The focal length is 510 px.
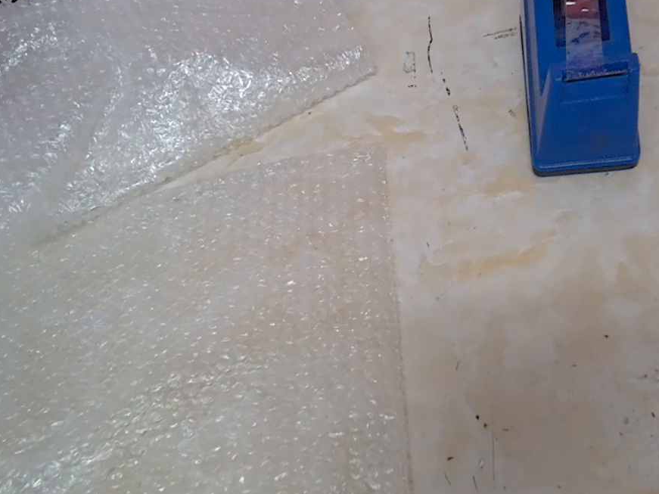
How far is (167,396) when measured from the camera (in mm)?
310

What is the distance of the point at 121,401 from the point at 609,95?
1.061ft

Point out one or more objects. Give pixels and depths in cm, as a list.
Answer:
- blue tape dispenser (583,49): 27.2 cm
- crumpled sheet (141,57): 38.7 cm

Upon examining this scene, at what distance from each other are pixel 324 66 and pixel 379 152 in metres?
0.079

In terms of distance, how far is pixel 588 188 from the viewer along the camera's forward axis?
29.2cm

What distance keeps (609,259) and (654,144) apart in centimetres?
8.7

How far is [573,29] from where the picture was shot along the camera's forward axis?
284 mm

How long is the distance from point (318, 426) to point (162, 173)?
0.711 feet

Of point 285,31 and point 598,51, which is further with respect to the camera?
point 285,31

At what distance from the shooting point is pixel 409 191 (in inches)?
13.22

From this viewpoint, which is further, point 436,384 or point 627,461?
point 436,384

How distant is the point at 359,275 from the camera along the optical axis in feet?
1.024

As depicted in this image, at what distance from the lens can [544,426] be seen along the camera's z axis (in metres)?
0.231

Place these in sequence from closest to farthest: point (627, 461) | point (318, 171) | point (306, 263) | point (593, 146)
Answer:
point (627, 461) < point (593, 146) < point (306, 263) < point (318, 171)

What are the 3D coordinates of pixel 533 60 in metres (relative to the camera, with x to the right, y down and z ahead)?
(0.131, -0.110, 0.310)

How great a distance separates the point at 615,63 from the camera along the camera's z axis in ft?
0.832

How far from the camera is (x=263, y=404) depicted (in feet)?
0.938

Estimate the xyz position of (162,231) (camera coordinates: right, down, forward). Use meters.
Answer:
(-0.116, -0.010, 0.387)
